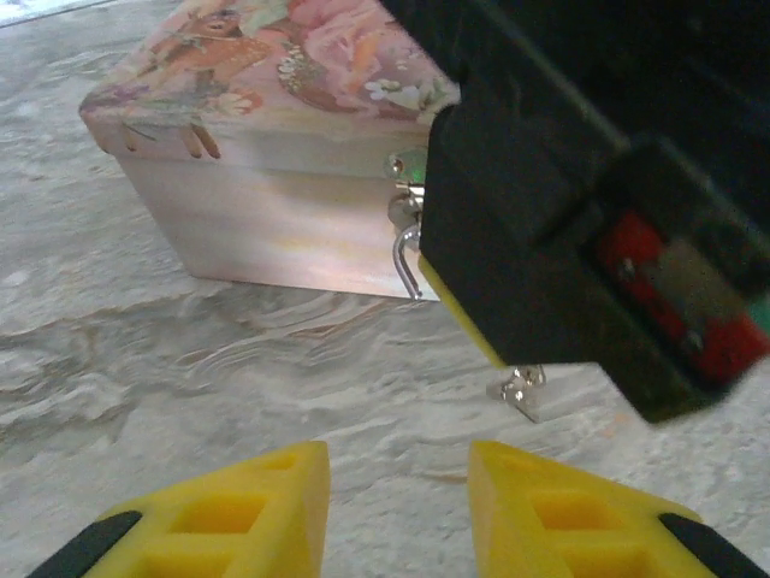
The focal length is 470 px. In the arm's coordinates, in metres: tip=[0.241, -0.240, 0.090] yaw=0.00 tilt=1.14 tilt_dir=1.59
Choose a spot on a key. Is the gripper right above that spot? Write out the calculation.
Key: pixel (517, 390)
Where the gripper would land: (407, 547)
Error right in the image ~ 0.043 m
Error up in the image ~ 0.053 m
Image right, in the arm's axes = (cos(yaw), sin(yaw)) = (cos(0.00), sin(0.00)) = (1.000, 0.000)
Image up, in the arm's axes = (-sin(yaw), cos(yaw)) = (0.000, 1.000)
Move = error right * image right + error up * image up = 0.043 * (1.000, 0.000) + 0.053 * (0.000, 1.000) = (0.043, 0.053) m
New position = tip + move = (0.241, -0.240) + (0.043, 0.053) = (0.284, -0.187) m
Distance to move = sqrt(0.043**2 + 0.053**2) = 0.068 m
Lined up (within 0.02 m)? 0.068 >= 0.02, so no
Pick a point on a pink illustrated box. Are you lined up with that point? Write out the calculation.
Pink illustrated box: pixel (278, 121)
Where the gripper would land: (407, 547)
Error right in the image ~ -0.036 m
Error up in the image ~ 0.102 m
Image right, in the arm's axes = (cos(yaw), sin(yaw)) = (cos(0.00), sin(0.00)) = (1.000, 0.000)
Image up, in the arm's axes = (-sin(yaw), cos(yaw)) = (0.000, 1.000)
Move = error right * image right + error up * image up = -0.036 * (1.000, 0.000) + 0.102 * (0.000, 1.000) = (-0.036, 0.102) m
New position = tip + move = (0.241, -0.240) + (-0.036, 0.102) = (0.205, -0.138) m
Distance to move = sqrt((-0.036)**2 + 0.102**2) = 0.108 m
Lined up (within 0.02 m)? 0.108 >= 0.02, so no
